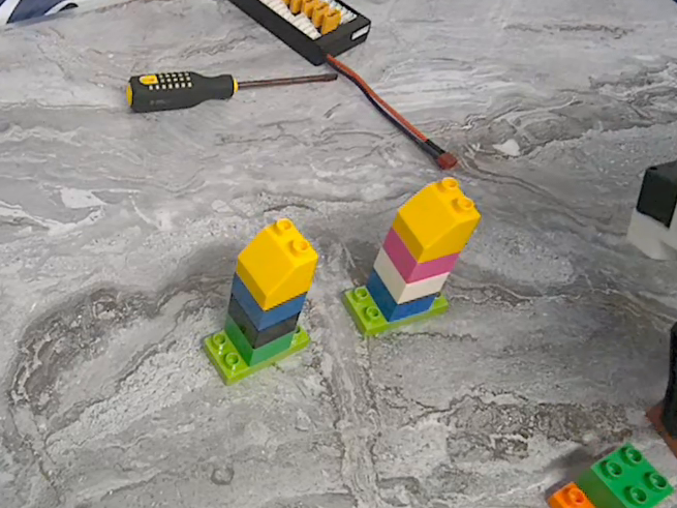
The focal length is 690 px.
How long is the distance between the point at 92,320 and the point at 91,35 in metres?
0.31

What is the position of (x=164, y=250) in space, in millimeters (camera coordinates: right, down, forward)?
(-128, -3, 498)

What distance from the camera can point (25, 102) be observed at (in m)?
0.56

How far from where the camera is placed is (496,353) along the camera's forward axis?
509 mm

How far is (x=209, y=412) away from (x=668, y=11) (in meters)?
0.65

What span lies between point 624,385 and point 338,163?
9.82 inches

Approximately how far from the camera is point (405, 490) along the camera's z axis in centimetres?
42.8

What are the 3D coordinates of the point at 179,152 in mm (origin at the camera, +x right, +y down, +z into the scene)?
(-132, -79, 564)

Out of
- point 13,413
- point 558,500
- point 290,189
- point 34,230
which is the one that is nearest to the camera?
point 13,413

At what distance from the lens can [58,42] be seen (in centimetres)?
62.2

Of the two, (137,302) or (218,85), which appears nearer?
(137,302)

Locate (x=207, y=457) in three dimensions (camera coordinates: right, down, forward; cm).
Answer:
(-7.9, 11.4, 40.6)

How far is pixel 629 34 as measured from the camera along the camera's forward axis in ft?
2.63

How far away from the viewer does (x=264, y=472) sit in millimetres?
411

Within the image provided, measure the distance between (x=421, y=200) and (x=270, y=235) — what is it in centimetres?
10.1

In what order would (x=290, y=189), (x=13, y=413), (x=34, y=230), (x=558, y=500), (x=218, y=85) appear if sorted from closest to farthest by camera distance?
(x=13, y=413) < (x=558, y=500) < (x=34, y=230) < (x=290, y=189) < (x=218, y=85)

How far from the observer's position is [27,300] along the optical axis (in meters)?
0.44

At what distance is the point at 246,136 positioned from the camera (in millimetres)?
592

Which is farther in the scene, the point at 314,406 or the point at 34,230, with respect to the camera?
the point at 34,230

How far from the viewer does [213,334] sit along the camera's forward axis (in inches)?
18.23

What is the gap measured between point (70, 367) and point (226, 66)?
327 millimetres

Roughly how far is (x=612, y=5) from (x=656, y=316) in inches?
15.33
